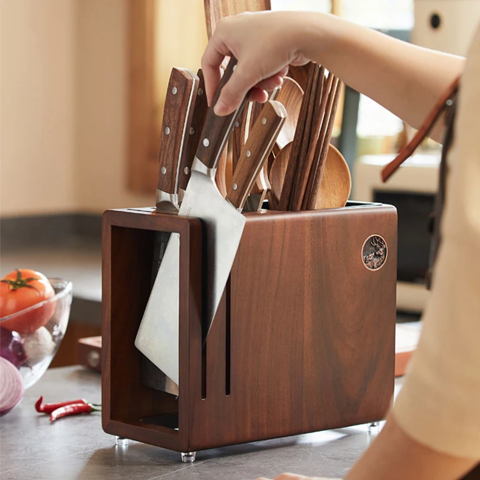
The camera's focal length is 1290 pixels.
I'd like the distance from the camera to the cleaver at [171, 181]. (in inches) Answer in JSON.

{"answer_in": 47.4}

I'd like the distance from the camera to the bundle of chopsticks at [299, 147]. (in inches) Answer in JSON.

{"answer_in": 48.2}

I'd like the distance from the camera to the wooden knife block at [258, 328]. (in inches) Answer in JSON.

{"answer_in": 46.4}

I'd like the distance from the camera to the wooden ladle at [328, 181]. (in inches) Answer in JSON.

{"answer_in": 50.0}

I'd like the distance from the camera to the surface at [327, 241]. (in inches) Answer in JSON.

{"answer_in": 47.8}

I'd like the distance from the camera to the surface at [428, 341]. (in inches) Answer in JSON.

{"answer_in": 32.6}

